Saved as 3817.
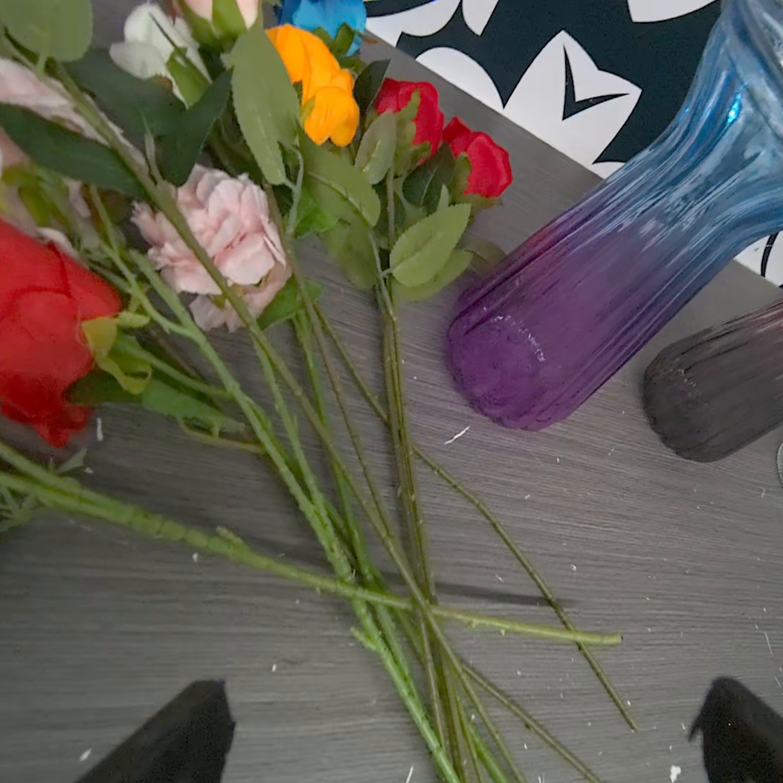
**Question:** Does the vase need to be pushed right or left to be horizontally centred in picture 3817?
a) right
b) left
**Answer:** b) left

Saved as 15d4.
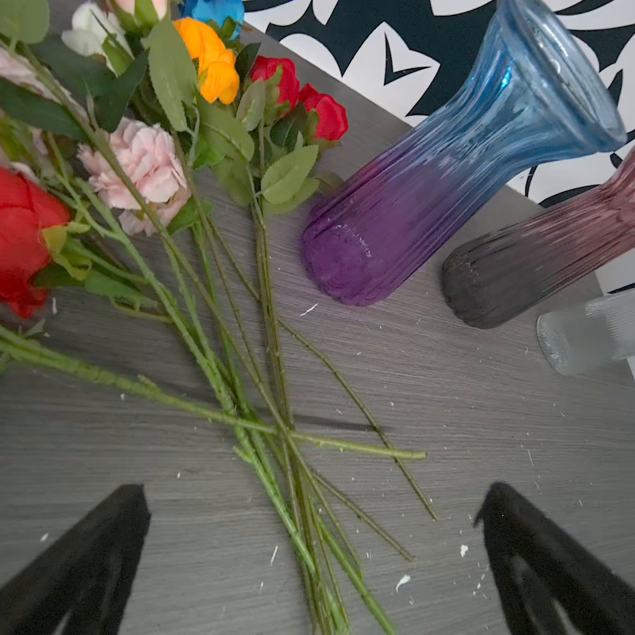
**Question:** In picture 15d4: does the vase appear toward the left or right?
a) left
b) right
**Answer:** b) right

